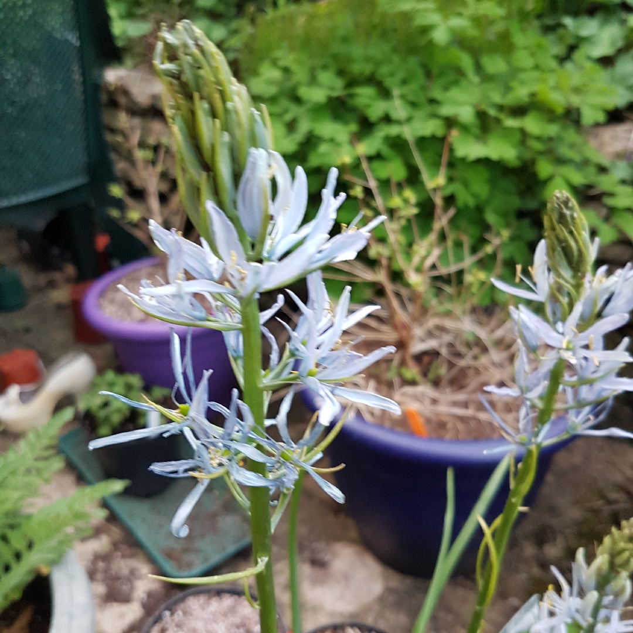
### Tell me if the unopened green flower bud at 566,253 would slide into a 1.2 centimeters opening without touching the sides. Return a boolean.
False

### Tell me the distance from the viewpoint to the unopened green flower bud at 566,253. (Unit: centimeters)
Approximately 48.7 centimeters.

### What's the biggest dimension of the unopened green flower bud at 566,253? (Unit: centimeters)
Approximately 8.2 centimeters.

